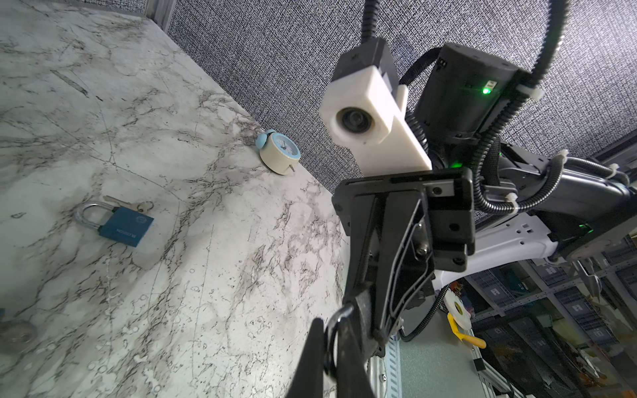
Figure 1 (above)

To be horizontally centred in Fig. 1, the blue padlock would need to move right.
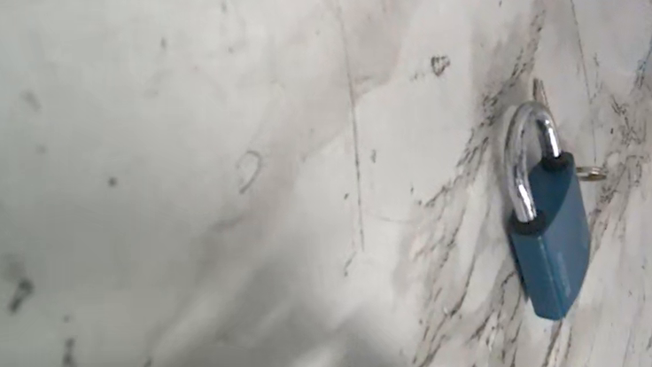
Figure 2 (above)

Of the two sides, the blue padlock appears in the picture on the right.
